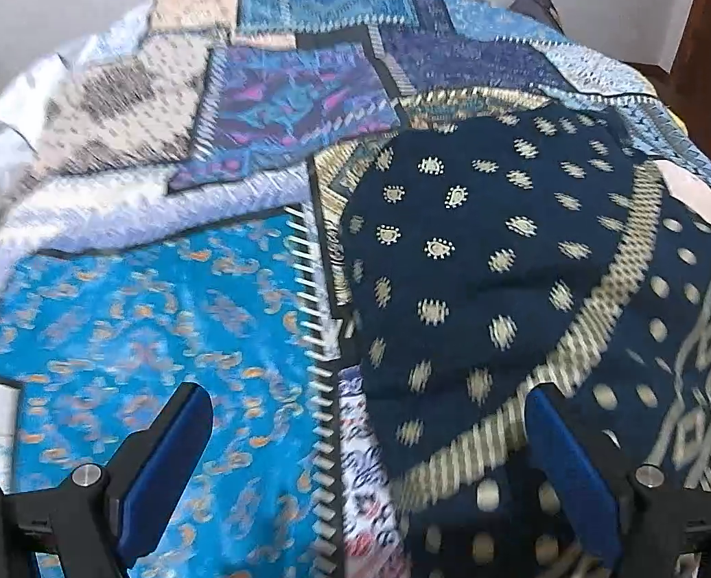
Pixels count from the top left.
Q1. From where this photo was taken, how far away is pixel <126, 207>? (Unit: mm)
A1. Estimated at 314 millimeters.

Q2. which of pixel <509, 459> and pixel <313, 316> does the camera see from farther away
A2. Pixel <313, 316>, by depth.

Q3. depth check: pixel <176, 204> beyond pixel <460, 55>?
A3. No.

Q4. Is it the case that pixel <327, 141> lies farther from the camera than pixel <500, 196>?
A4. Yes.

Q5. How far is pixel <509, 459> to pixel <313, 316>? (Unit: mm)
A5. My estimate is 171 millimeters.

